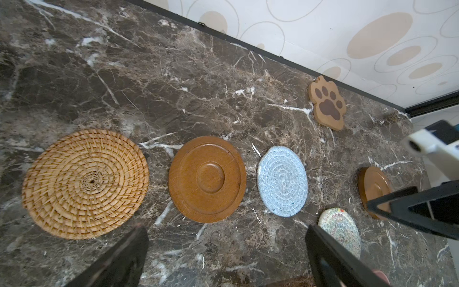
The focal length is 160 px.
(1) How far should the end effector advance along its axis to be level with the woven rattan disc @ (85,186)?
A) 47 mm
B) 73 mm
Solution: B
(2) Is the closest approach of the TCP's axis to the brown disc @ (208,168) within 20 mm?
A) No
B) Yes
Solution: A
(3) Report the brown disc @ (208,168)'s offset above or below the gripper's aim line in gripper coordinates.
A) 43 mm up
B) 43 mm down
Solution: B
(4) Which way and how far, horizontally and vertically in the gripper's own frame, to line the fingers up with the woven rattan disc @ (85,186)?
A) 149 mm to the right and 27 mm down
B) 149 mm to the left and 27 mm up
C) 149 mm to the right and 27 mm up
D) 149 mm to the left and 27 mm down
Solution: D
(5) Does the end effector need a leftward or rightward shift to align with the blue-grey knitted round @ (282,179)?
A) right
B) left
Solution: A
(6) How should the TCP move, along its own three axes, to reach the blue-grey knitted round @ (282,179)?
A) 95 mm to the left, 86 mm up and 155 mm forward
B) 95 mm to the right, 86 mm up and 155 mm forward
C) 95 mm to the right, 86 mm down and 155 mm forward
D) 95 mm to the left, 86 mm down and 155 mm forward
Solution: C
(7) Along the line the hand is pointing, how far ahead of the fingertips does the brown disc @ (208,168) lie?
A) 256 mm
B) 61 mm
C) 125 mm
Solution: C
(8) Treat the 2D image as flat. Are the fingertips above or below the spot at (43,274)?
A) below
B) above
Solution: B
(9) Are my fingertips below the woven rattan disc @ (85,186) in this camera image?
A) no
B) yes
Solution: B
